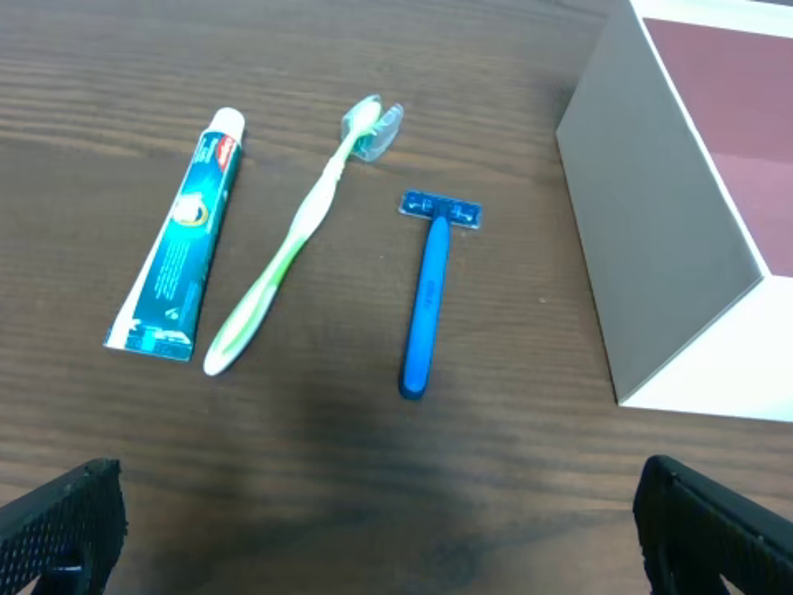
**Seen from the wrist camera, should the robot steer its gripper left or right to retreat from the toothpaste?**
right

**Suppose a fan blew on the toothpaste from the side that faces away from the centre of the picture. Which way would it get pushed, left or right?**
right

